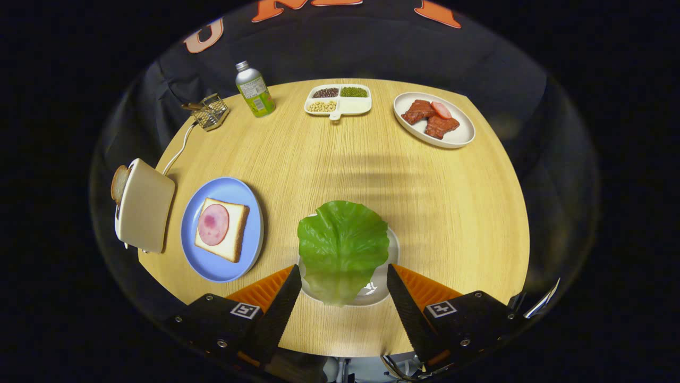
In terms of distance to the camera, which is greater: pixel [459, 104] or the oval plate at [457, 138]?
Pixel [459, 104] lies farther out.
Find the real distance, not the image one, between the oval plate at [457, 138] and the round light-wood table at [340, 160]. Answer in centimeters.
My estimate is 27.9 cm.
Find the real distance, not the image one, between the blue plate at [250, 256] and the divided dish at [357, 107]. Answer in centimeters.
41.0 cm
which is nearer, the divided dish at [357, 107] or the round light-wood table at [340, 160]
The round light-wood table, by the look of it.
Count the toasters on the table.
There is one toaster.
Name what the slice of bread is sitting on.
A blue plate
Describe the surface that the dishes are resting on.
A light wooden tabletop
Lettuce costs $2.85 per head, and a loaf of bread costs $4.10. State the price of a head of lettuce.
A head of lettuce costs $2.85.
